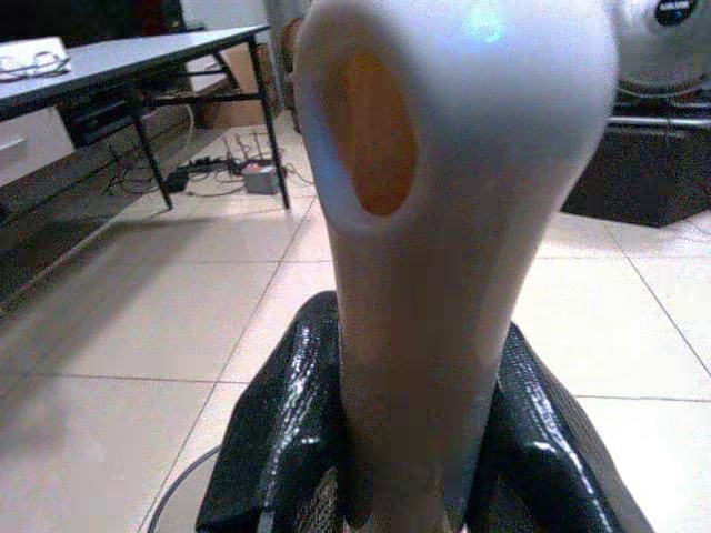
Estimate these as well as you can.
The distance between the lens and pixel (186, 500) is 20 inches.
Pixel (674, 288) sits 41 inches from the camera.
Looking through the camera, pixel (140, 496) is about 30 inches away.
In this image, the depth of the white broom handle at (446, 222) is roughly 2 inches.
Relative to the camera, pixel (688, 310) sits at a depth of 39 inches.
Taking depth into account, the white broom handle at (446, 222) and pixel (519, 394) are 1 inch apart.
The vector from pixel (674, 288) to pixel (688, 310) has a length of 3 inches.
